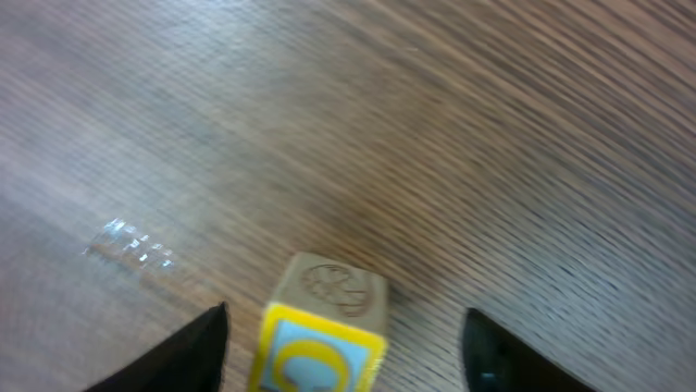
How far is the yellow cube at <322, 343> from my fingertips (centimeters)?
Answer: 1.5 cm
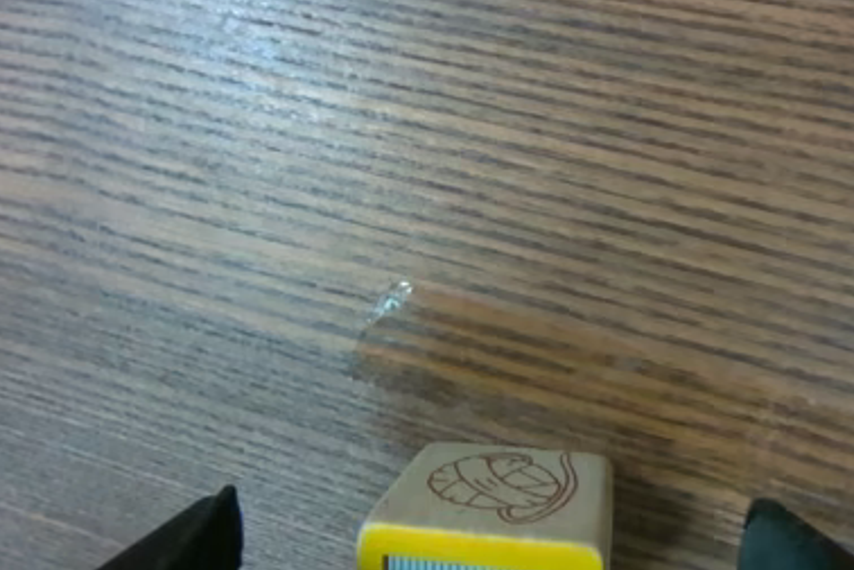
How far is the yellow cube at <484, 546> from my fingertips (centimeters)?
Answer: 1.3 cm
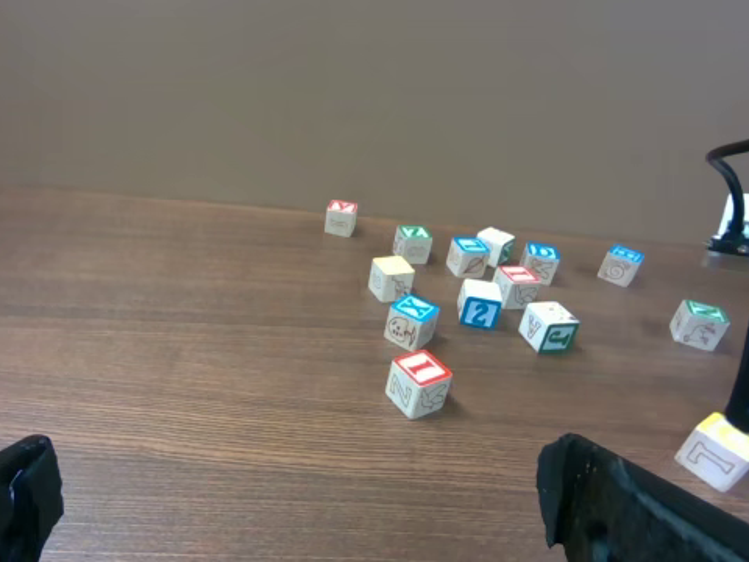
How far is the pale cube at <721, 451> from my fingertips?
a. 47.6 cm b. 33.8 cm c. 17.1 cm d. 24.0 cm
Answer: b
